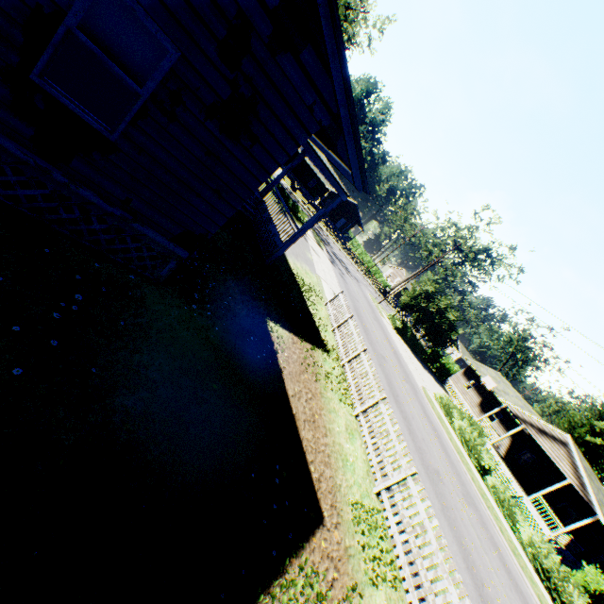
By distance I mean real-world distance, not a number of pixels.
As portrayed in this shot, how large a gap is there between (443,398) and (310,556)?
24281mm

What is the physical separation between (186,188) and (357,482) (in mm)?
7777

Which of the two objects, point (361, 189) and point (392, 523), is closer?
point (361, 189)

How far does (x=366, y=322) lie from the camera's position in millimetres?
23922

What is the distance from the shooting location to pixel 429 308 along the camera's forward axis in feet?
118

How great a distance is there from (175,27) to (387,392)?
15.5 metres

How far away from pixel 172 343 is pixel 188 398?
111cm

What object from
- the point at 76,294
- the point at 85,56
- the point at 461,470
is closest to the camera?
the point at 76,294

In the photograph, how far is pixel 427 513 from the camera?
6930 mm

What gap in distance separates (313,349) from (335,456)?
411 cm

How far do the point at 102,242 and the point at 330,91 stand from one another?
4782 mm

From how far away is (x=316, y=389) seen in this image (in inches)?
363

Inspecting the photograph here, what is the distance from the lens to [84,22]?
10234mm

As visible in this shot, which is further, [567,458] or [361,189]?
[567,458]

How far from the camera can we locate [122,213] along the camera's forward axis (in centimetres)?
512

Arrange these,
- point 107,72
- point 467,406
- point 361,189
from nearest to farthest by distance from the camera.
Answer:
point 361,189
point 107,72
point 467,406

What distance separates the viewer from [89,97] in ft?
23.7

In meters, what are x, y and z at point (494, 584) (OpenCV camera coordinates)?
(6.70, 9.86, 10.53)

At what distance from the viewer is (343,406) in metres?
9.98

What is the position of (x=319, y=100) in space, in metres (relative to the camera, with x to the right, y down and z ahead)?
(0.28, -3.28, 4.92)

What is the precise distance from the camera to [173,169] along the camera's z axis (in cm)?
498

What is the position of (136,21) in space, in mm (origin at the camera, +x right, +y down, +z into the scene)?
(-5797, -9827, 10570)

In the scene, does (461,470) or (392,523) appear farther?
(461,470)
